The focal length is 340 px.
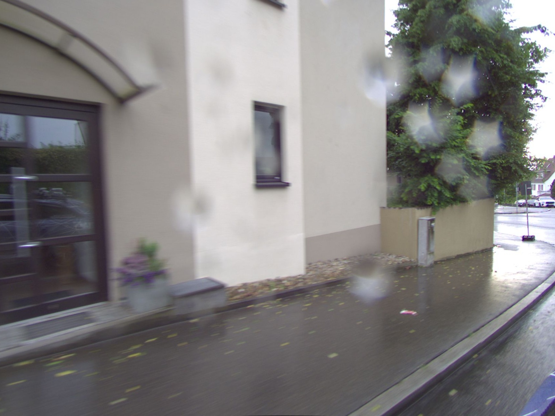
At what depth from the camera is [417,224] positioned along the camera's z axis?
26.0ft

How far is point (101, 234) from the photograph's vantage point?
3951 mm

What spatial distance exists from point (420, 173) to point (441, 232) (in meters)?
1.56

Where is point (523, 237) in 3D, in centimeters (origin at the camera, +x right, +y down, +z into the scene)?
(1163, 136, 1600)

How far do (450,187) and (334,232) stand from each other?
12.9 feet

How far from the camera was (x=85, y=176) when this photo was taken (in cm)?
385

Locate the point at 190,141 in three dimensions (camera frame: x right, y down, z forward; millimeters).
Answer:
(-1126, -833, 4521)

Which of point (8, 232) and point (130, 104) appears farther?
point (8, 232)

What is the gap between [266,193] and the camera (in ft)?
17.8

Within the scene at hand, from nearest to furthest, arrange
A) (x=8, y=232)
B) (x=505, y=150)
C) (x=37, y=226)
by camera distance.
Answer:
(x=37, y=226) → (x=8, y=232) → (x=505, y=150)

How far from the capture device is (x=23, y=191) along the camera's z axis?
334cm

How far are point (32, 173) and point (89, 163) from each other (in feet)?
1.72

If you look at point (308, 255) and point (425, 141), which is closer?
point (308, 255)

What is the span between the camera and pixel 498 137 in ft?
34.5

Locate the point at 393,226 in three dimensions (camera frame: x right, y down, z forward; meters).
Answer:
(2.84, 0.44, 8.37)

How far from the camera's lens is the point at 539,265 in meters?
8.00

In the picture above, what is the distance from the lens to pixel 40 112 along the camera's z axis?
352 cm

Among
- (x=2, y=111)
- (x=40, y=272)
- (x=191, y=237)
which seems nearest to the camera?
(x=2, y=111)

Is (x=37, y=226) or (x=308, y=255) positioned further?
(x=308, y=255)

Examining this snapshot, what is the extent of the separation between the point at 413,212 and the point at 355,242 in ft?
5.08

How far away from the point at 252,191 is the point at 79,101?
8.12 ft

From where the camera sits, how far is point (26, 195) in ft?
11.0

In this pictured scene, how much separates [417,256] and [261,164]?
4.40m
